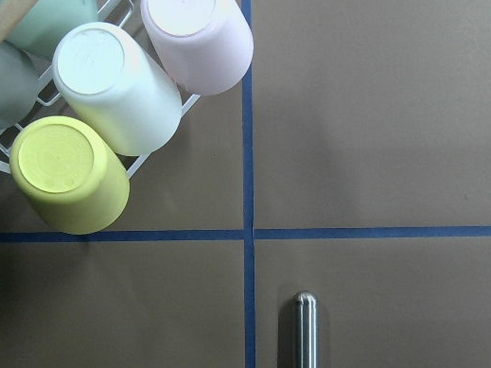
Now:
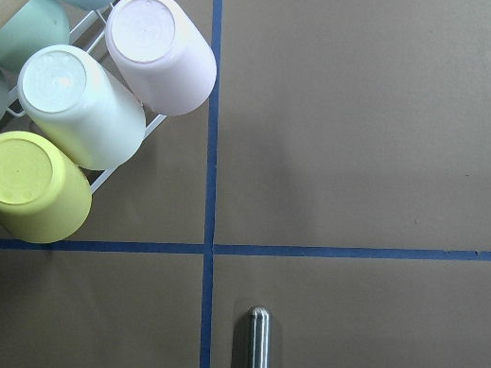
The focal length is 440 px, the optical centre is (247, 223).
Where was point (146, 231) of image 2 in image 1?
[183, 218]
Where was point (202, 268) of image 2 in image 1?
[243, 254]
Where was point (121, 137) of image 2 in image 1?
[159, 119]
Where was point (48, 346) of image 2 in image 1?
[90, 340]
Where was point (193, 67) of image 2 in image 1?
[233, 40]
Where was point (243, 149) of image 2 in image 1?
[280, 129]
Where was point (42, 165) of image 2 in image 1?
[82, 150]
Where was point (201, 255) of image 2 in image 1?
[241, 241]
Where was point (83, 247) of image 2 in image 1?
[120, 237]
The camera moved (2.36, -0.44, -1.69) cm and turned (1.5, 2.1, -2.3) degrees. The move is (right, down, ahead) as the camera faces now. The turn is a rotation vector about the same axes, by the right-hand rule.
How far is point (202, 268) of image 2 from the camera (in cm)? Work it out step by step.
Same point in image 1: (243, 254)
Lens distortion: small
Without the rotation = (243, 254) rotated by (-1.5, -2.1, 2.3) degrees = (225, 265)
Parallax in x = 225 - 202 = 23 px
Pixels from centre = 225 - 247 = -22 px
Depth = (focal length * move right - pixels from centre * move ahead) / parallax = (440 * 2.36 - (-22) * (-1.69)) / 23 = (1038.4 - 37.18) / 23 = 1001.22 / 23 = 43.5 cm
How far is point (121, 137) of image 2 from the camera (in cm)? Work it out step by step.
Same point in image 1: (159, 119)
Lens distortion: small
Without the rotation = (159, 119) rotated by (-1.5, -2.1, 2.3) degrees = (147, 127)
Parallax in x = 147 - 121 = 26 px
Pixels from centre = 147 - 247 = -100 px
Depth = (focal length * move right - pixels from centre * move ahead) / parallax = (440 * 2.36 - (-100) * (-1.69)) / 26 = (1038.4 - 169) / 26 = 869.4 / 26 = 33.4 cm
